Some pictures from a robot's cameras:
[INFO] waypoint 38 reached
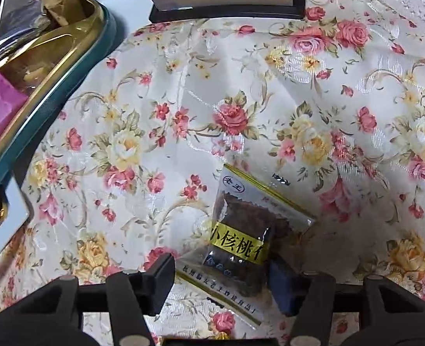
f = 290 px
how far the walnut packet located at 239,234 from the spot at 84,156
0.140 metres
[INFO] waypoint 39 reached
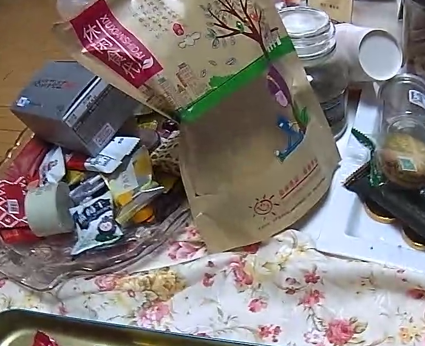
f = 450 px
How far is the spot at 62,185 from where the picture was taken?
0.411 metres
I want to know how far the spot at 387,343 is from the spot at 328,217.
0.114 metres
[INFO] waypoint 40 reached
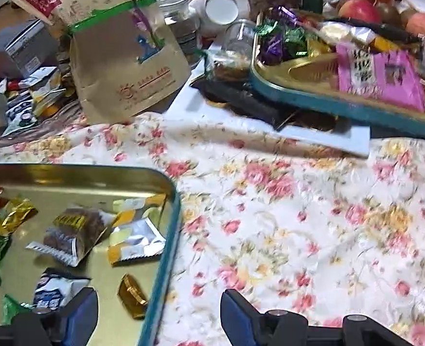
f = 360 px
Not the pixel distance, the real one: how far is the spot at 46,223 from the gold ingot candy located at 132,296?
0.133 metres
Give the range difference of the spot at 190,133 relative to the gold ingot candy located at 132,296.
0.125 metres
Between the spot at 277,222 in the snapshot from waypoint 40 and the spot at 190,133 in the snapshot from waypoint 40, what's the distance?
0.133 metres
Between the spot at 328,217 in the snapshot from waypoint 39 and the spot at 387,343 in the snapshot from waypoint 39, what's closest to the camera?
the spot at 387,343 in the snapshot from waypoint 39
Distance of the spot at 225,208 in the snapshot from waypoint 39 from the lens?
0.352 metres
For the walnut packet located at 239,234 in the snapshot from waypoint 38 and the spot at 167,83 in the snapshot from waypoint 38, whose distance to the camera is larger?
the spot at 167,83 in the snapshot from waypoint 38
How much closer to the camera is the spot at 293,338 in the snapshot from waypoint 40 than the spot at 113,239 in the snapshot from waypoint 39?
0.307 metres
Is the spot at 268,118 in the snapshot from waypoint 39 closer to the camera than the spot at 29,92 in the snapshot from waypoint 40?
yes
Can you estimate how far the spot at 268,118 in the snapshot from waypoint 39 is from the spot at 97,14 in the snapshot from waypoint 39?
0.150 metres
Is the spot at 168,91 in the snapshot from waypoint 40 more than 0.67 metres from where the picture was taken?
no
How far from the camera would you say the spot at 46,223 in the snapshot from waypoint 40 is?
0.326 metres
